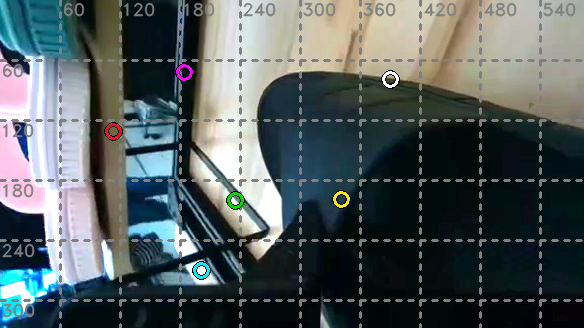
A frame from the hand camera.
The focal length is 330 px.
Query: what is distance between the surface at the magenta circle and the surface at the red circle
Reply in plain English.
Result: Straight line: 23.2 centimetres.
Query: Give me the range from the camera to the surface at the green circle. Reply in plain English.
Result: Around 37.9 centimetres.
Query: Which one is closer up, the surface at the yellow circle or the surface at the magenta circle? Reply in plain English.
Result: The surface at the yellow circle is closer to the camera.
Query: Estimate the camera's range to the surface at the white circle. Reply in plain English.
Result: 19.1 centimetres from the camera.
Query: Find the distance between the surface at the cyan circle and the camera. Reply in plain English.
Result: Estimated at 46.0 centimetres.
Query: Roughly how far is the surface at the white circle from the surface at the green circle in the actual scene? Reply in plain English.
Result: It comes to 24.2 centimetres.
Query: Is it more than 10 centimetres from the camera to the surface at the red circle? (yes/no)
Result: Yes
